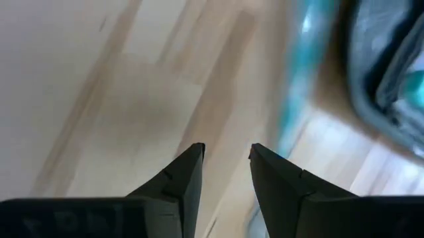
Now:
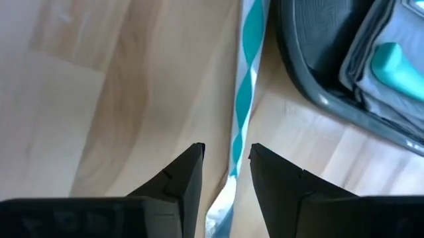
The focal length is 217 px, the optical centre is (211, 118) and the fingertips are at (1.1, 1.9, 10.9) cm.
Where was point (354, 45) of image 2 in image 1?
[389, 72]
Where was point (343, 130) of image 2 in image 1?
[372, 146]
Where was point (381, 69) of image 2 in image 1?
[413, 93]
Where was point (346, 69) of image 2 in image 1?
[381, 92]
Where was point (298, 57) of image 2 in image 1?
[353, 77]
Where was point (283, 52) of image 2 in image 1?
[341, 74]
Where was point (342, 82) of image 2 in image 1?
[378, 102]
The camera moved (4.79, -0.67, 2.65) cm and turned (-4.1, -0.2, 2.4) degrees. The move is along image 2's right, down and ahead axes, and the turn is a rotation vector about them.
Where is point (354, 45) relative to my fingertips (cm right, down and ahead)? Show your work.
Match in image 1: (389, 72)
Lens distortion: small
Without the rotation = (389, 72) rotated by (4.1, 0.2, -2.4) degrees = (391, 48)
Disparity in x = 391 − 354 = 37 px
Pixels from centre = 391 − 211 = 180 px
Depth = (focal length × move right − pixels from centre × move ahead) ÷ disparity = (217 × 4.79 − 180 × 2.65) ÷ 37 = (1039.43 − 477) ÷ 37 = 562.43 ÷ 37 = 15.2 cm
Right of the camera = (x − centre x) × depth ÷ focal length = (354 − 211) × 15.2 ÷ 217 = 10.0 cm
Down from the camera = (y − centre y) × depth ÷ focal length = (45 − 118) × 15.2 ÷ 217 = -5.1 cm
From the fingertips = (right, down, depth) − fingertips = (10.0, -5.1, 15.2) − (1.1, 1.9, 10.9) = (8.9, -7.0, 4.3) cm
Would the fingertips close on that exact spot? no
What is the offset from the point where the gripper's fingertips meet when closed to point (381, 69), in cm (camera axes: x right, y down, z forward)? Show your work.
Match in image 1: (413, 93)
Lens distortion: small
Without the rotation = (413, 93) rotated by (4.1, 0.2, -2.4) degrees = (415, 68)
Disparity in x = 415 − 381 = 34 px
Pixels from centre = 415 − 211 = 204 px
Depth = (focal length × move right − pixels from centre × move ahead) ÷ disparity = (217 × 4.79 − 204 × 2.65) ÷ 34 = (1039.43 − 540.6) ÷ 34 = 498.83 ÷ 34 = 14.7 cm
Right of the camera ≈ 11.7 cm
Down from the camera ≈ -3.4 cm
From the fingertips = (right, down, depth) − fingertips = (11.7, -3.4, 14.7) − (1.1, 1.9, 10.9) = (10.6, -5.3, 3.8) cm
Would the fingertips close on that exact spot? no
